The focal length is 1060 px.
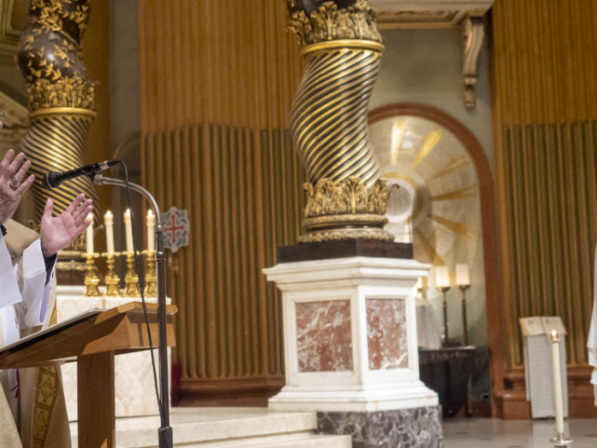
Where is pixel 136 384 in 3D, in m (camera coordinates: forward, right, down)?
(6.16, -0.94, 0.93)

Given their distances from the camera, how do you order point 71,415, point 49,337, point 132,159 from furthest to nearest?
point 132,159 > point 71,415 > point 49,337

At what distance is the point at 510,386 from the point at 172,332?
886 centimetres

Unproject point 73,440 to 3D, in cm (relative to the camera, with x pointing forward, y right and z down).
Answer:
(492, -105, 101)

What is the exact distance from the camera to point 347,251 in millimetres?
6254

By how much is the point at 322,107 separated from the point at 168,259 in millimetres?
4648

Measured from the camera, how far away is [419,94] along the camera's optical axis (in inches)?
495

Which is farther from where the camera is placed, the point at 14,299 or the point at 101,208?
the point at 101,208

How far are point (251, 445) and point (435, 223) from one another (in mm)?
7109

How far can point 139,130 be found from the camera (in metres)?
12.4

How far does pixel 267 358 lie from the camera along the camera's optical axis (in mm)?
10753

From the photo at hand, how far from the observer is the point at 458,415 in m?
11.9

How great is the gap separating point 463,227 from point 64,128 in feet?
20.5

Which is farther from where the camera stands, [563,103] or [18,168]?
[563,103]

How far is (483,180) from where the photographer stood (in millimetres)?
12315

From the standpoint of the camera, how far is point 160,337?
9.99 ft

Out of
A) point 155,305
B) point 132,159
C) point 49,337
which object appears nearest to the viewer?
point 49,337

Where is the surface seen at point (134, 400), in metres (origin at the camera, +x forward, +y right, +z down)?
(6.16, -0.95, 1.03)

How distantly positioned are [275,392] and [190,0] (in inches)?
163

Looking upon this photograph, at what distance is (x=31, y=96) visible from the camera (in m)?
7.29

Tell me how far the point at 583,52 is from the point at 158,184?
4.92 m

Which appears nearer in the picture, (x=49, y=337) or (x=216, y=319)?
(x=49, y=337)

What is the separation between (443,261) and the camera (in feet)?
40.5
